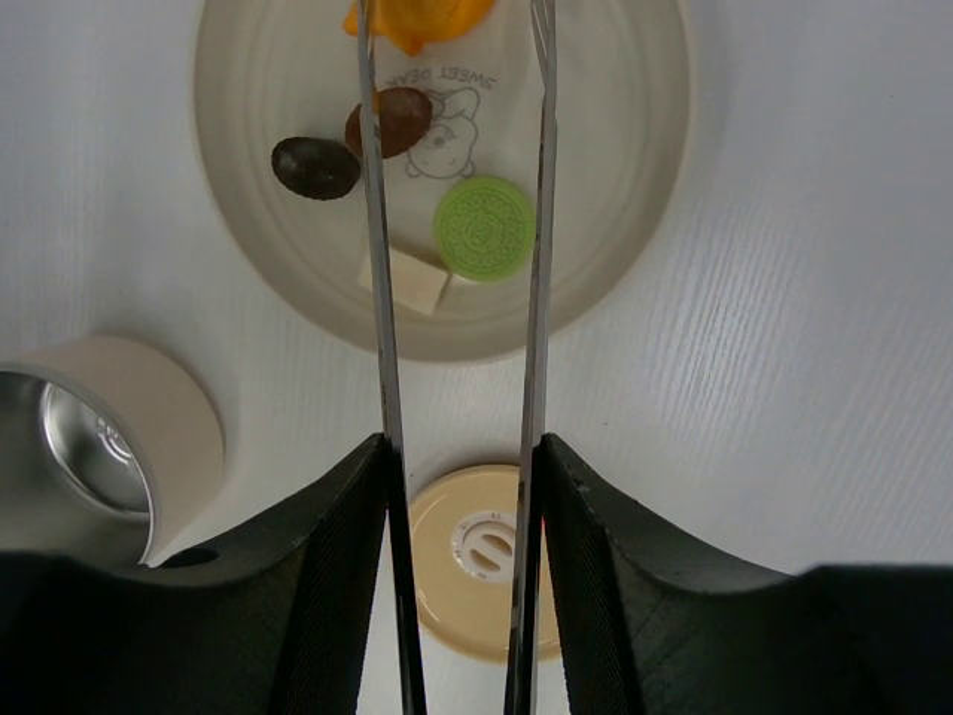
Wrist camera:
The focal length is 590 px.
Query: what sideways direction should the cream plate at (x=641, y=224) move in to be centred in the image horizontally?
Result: left
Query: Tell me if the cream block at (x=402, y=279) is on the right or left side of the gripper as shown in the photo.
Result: left
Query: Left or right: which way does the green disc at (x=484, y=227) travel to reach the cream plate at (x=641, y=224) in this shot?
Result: right
